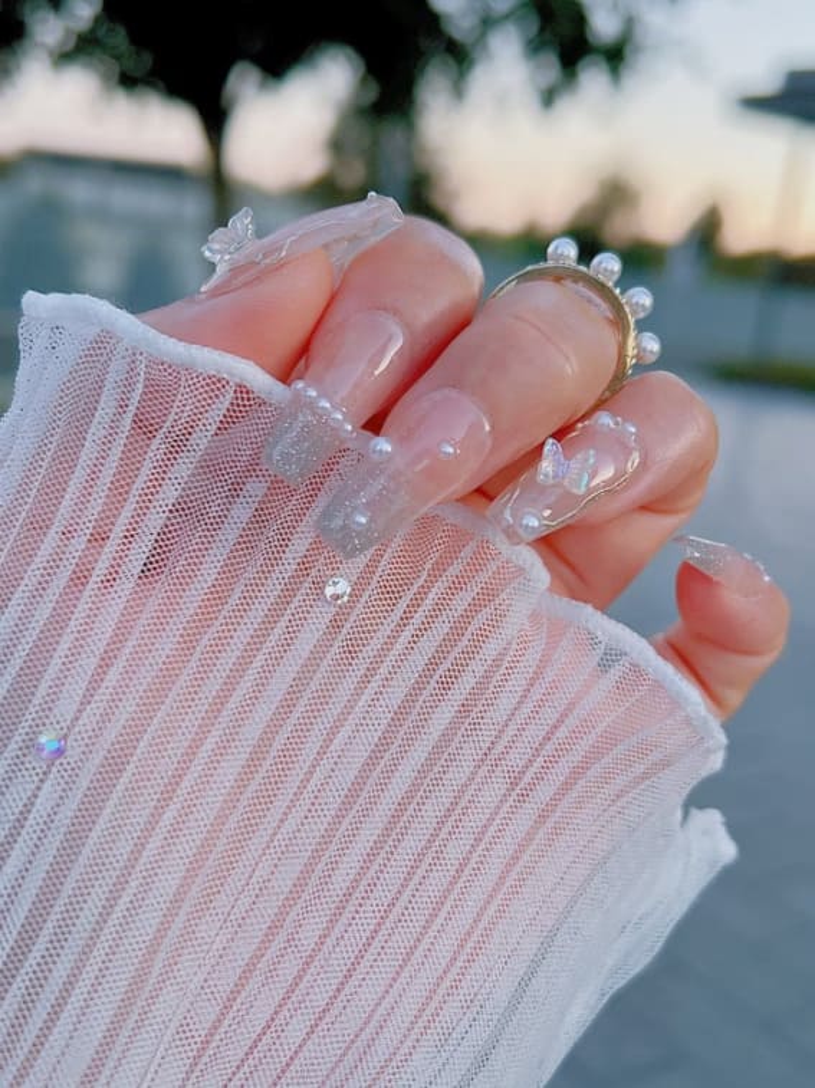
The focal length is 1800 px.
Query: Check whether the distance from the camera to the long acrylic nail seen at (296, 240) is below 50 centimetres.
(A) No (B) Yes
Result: B
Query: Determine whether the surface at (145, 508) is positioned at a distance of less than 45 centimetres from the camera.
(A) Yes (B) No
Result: A
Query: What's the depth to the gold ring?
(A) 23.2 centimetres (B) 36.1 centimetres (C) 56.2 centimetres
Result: A
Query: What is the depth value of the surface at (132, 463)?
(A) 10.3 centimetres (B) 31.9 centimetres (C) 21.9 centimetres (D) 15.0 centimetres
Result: C
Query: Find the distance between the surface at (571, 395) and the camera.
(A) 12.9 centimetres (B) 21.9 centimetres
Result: B
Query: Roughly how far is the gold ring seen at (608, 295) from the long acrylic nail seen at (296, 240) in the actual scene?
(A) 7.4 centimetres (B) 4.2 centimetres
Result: B
